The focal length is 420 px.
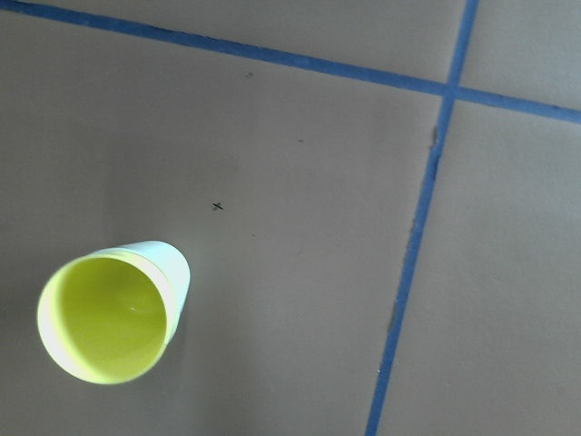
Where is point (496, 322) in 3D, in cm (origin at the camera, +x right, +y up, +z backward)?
(17.5, -9.0, -36.0)

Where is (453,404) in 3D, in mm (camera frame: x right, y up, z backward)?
(142, -165, -368)

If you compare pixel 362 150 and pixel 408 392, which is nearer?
pixel 362 150

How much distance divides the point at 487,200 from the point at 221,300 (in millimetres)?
235

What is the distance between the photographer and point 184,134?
0.331m

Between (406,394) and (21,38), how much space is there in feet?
1.390

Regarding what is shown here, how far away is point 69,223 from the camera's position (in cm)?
33.5

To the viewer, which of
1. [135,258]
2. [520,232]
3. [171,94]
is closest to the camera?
[135,258]

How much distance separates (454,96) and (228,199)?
0.199 meters

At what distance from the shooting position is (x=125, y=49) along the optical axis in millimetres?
321

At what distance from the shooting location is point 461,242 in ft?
1.148

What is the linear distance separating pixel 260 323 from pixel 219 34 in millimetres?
233

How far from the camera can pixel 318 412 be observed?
36.4 cm

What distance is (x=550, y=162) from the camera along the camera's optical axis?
0.345 meters

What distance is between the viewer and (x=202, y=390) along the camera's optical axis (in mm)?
357

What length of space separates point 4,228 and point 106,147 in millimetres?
106

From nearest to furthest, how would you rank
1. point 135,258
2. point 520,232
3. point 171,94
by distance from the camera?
point 135,258 < point 171,94 < point 520,232

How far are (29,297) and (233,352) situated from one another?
0.566 ft

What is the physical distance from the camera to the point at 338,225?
344mm

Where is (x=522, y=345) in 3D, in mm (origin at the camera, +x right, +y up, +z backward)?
(200, -112, -364)

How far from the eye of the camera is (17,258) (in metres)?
0.337
